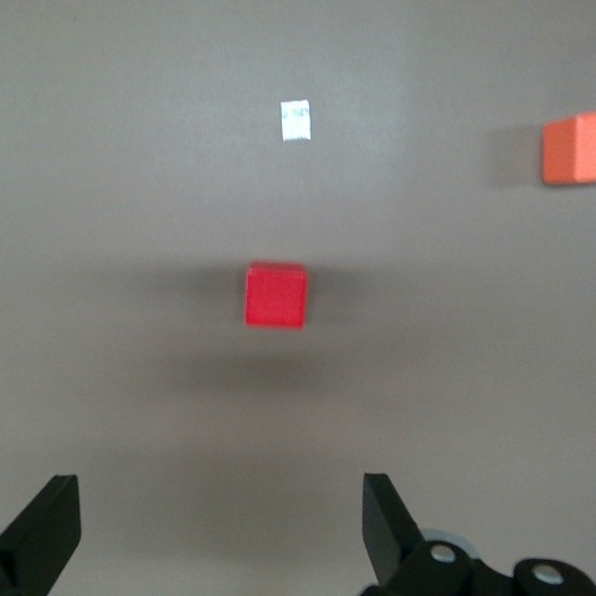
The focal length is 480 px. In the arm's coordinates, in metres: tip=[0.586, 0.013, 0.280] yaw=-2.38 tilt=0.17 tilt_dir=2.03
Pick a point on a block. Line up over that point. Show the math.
Block: at (591, 145)
Going straight down, the gripper lands at: (254, 303)
Gap right in the image ≈ 0.256 m
Gap up in the image ≈ 0.121 m
Image right, in the arm's axes = (cos(yaw), sin(yaw)) = (cos(-2.38), sin(-2.38)) = (-0.724, -0.690)
Image up, in the arm's axes = (-sin(yaw), cos(yaw)) = (0.690, -0.724)
Move = gap right × image right + gap up × image up = 0.256 × (-0.724, -0.690) + 0.121 × (0.690, -0.724) = (-0.102, -0.264) m
Goal = tip + move = (0.586, 0.013) + (-0.102, -0.264) = (0.484, -0.251) m
Distance to move = √((-0.102)² + (-0.264)²) = 0.283 m
Lined up to begin with (within 0.02 m)? 0.283 ≥ 0.02, so no
